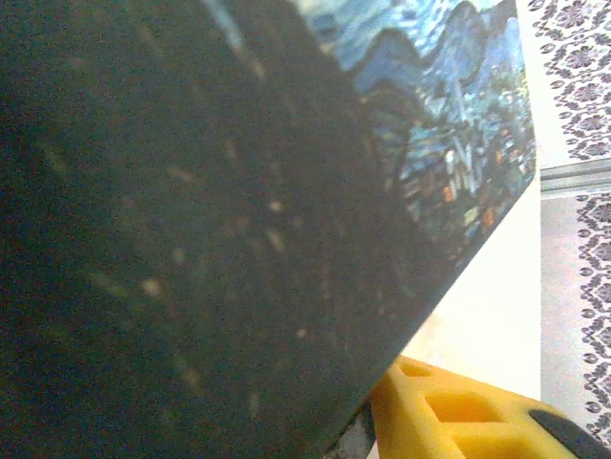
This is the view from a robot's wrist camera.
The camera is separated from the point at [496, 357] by 32.6 cm.
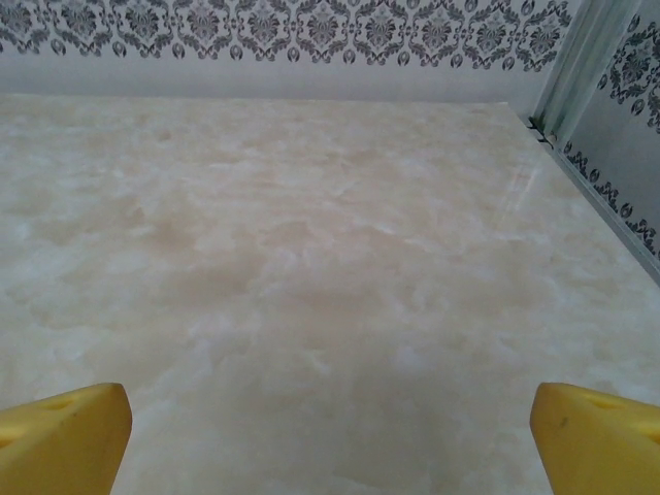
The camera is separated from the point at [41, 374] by 20.7 cm.
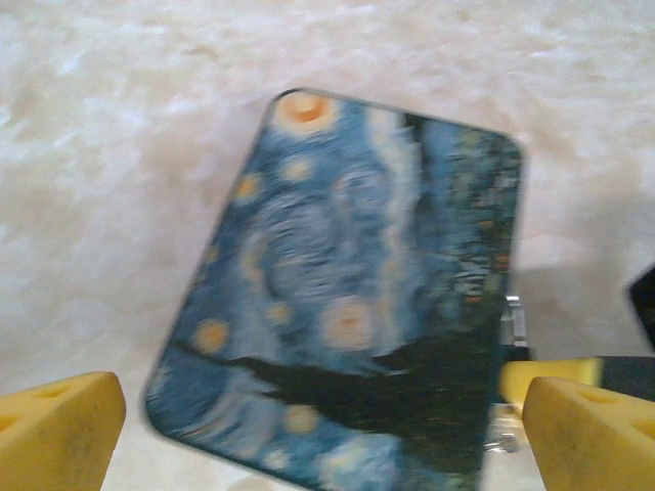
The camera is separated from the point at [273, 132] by 19.9 cm.
